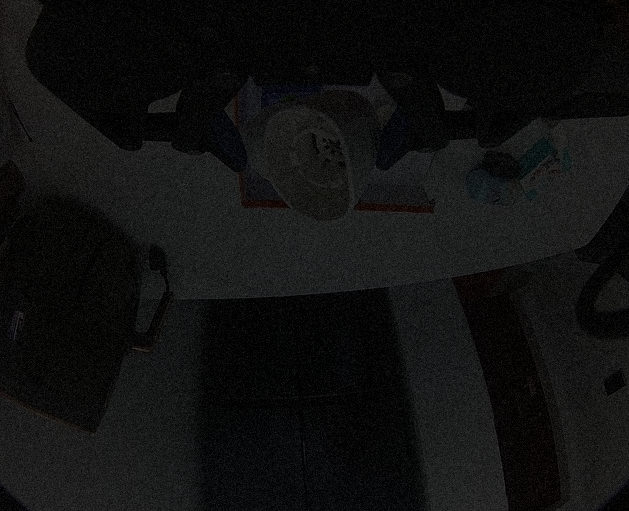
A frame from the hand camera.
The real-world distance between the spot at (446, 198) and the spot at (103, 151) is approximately 46.5 centimetres.
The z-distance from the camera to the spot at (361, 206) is 33.2 centimetres.
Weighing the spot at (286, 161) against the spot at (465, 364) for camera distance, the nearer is the spot at (286, 161).
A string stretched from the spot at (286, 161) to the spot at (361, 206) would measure 21.9 centimetres.
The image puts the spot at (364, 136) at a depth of 10.6 centimetres.
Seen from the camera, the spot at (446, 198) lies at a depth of 39.2 centimetres.
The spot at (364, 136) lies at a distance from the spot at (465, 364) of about 130.9 centimetres.
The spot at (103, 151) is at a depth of 28.6 centimetres.
